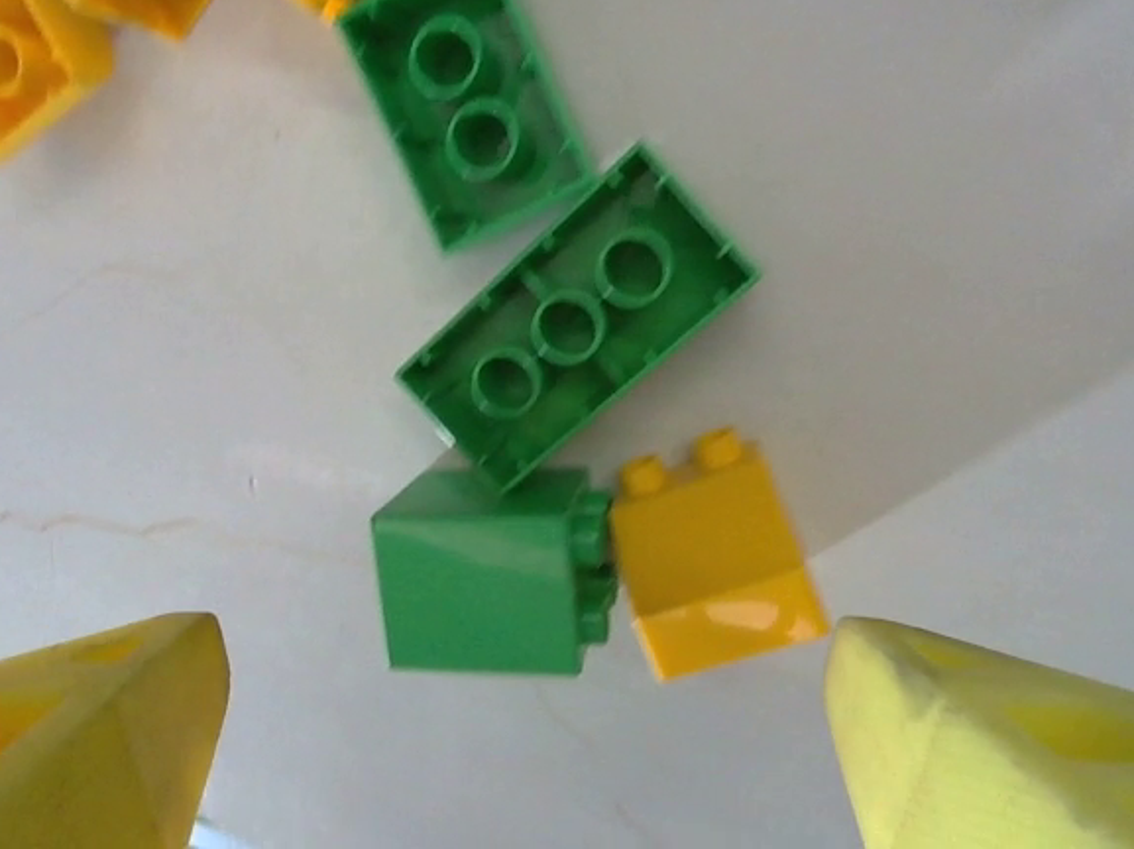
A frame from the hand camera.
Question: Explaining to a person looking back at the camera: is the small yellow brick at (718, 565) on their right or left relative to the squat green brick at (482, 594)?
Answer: left

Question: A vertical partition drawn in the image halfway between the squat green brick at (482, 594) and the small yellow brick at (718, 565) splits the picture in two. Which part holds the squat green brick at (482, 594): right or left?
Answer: left

